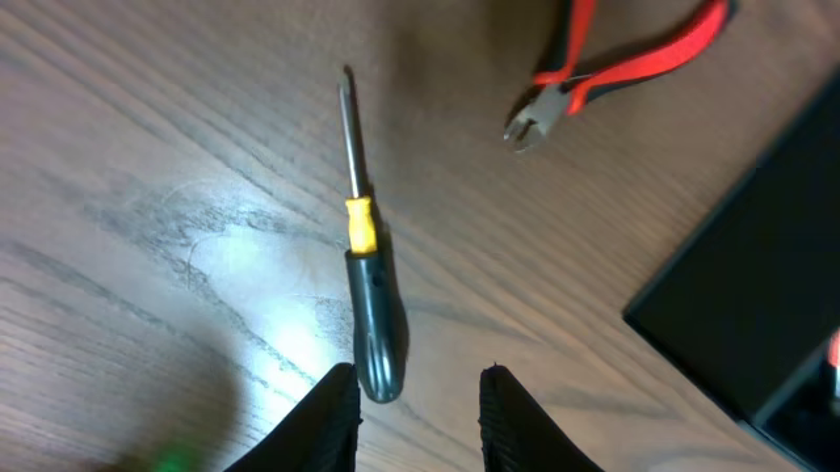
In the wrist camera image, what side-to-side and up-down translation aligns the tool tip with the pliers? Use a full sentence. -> To face the pliers head-on, the hand should translate 5.9 centimetres right and 4.8 centimetres up.
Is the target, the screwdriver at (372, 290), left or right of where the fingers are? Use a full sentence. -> To reach the screwdriver, the hand has to go left.
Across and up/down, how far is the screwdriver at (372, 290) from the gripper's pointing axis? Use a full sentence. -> The sideways and vertical offset from the gripper's axis to the screwdriver at (372, 290) is 2.1 centimetres left and 2.8 centimetres down.
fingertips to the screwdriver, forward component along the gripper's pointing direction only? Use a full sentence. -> To be level with the screwdriver, the gripper must still advance 8.2 centimetres.
